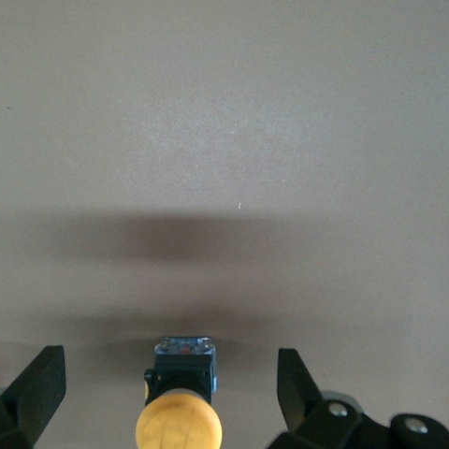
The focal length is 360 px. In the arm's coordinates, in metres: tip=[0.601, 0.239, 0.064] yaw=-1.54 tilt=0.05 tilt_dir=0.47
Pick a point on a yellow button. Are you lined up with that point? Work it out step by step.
Yellow button: at (176, 421)
Where the gripper would land: (183, 310)
Error right in the image ≈ 0.000 m
Error up in the image ≈ -0.027 m
Image right, in the arm's axes = (cos(yaw), sin(yaw)) = (cos(-1.54), sin(-1.54)) = (0.031, -1.000)
Image up, in the arm's axes = (-sin(yaw), cos(yaw)) = (1.000, 0.031)
Move = error right * image right + error up * image up = 0.000 * (0.031, -1.000) + (-0.027) * (1.000, 0.031) = (-0.027, -0.001) m
Target = tip + move = (0.601, 0.239) + (-0.027, -0.001) = (0.574, 0.238) m
Length of the move = sqrt((-0.027)^2 + (-0.001)^2) = 0.027 m
Lined up (within 0.02 m)? 0.027 >= 0.02, so no
